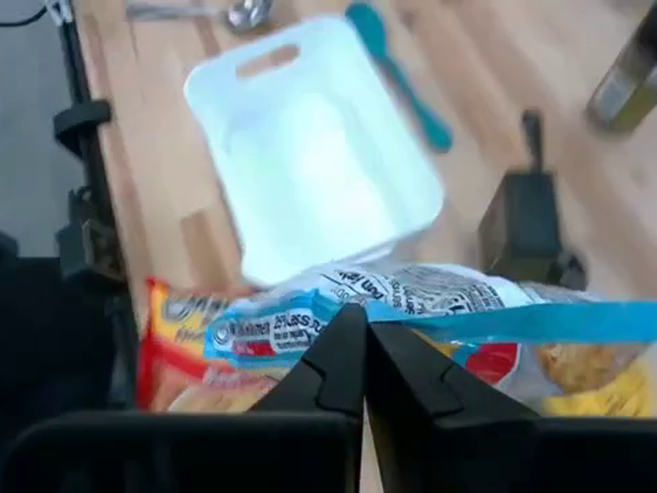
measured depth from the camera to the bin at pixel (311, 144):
40.1 centimetres
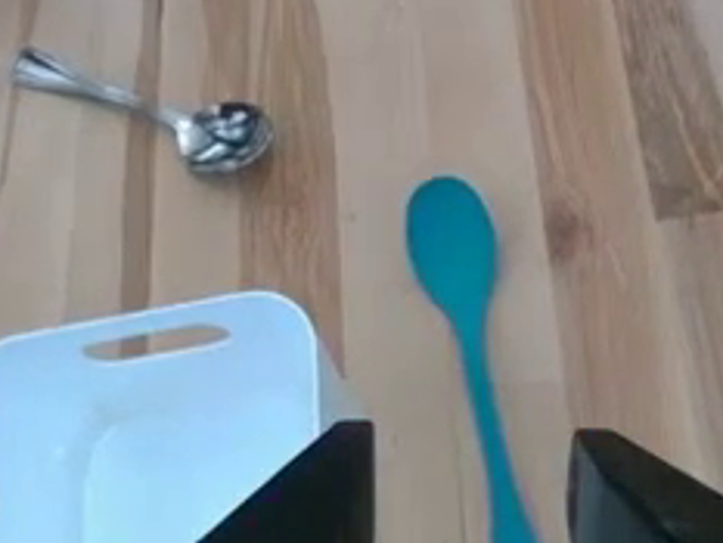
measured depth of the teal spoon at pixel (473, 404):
38.9 centimetres
